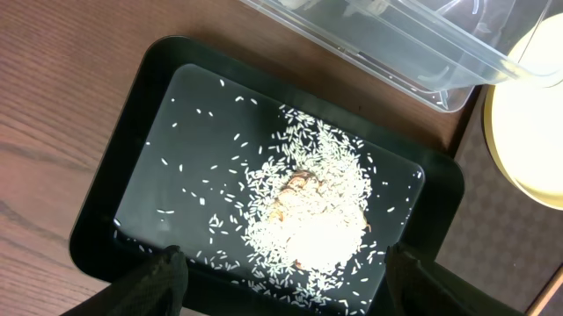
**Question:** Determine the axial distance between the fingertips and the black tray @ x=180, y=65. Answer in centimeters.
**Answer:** 17.5 cm from the fingertips.

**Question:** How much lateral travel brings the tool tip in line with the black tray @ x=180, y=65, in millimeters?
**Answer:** 85 mm to the left, roughly.

